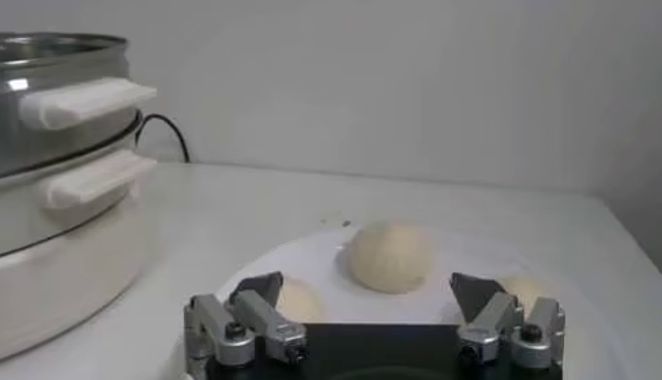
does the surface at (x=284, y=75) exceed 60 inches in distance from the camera No
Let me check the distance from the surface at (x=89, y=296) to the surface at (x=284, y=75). About 15.3 inches
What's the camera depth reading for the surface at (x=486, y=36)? About 22.5 inches
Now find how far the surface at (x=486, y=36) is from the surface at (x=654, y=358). About 16.0 inches
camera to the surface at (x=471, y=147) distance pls About 25.2 inches
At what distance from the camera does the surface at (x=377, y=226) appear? About 17.5 inches
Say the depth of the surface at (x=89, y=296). About 15.3 inches
